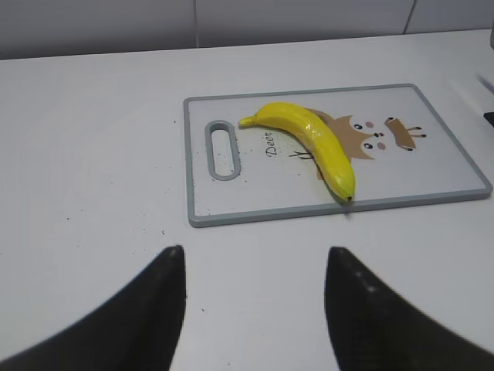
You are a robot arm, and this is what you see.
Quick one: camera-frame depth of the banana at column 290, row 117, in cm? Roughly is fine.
That's 50 cm.
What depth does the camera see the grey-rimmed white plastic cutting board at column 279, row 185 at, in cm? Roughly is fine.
The grey-rimmed white plastic cutting board at column 279, row 185 sits about 46 cm away.
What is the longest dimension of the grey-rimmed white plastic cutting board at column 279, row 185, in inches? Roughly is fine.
Probably 14 in.
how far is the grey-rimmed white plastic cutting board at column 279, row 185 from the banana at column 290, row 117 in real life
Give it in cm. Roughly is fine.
Just about 10 cm.
